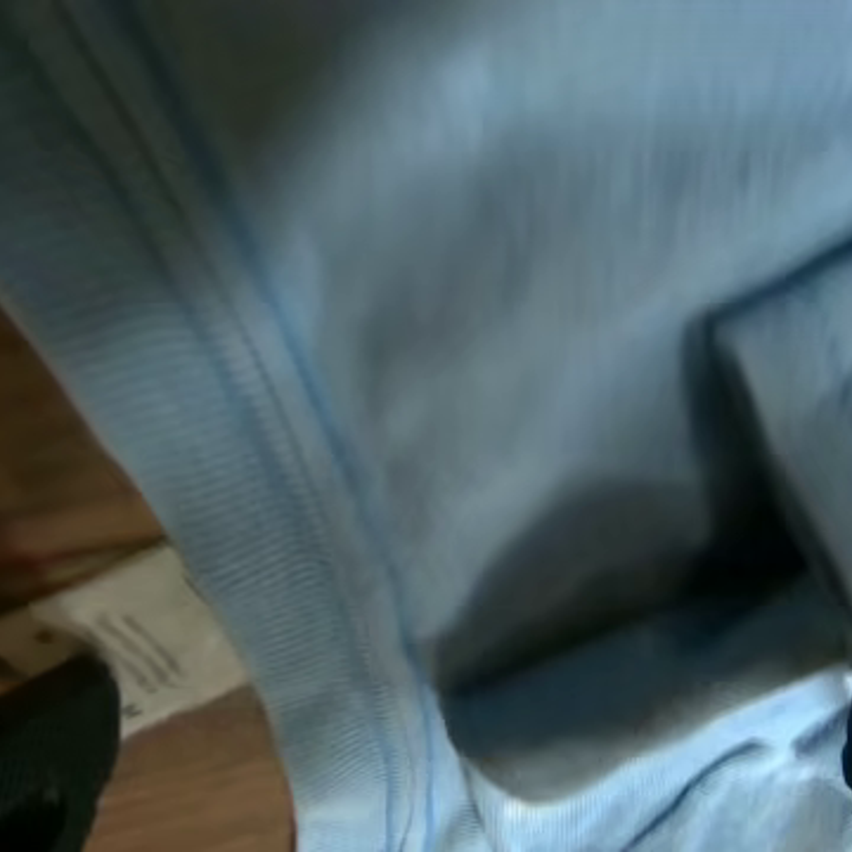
Prompt: Camera-to-white label at 114,637 range? Measure in cm.
Response: 9.2 centimetres.

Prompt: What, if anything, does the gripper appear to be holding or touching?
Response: It isn't clear from this view whether the gripper is holding or touching anything.

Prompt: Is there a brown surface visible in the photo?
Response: Yes, a brown surface shows on the left side.

Prompt: how far sideways is the white label at 114,637 from the tool tip
Measure in cm.
Response: Left 4.4 centimetres.

Prompt: how far from the cloth at 507,356 are the gripper tips right now
Measure in cm.
Response: 4.4 centimetres.

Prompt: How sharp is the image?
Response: Blurry and soft, with little fine detail.

